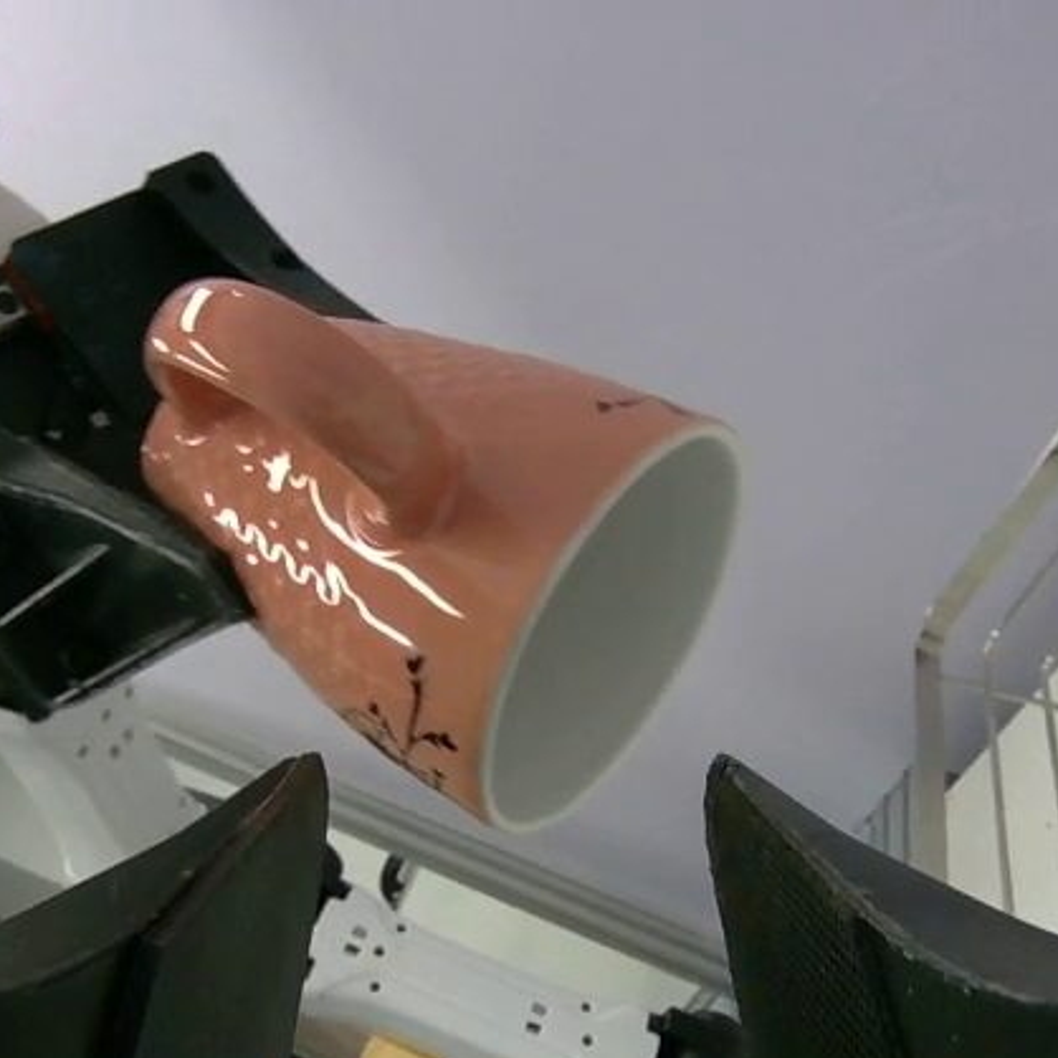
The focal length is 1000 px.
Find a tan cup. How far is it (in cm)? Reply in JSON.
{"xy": [474, 537], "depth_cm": 14.4}
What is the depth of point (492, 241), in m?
0.583
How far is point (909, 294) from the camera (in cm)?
53.2
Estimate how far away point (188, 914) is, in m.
0.088
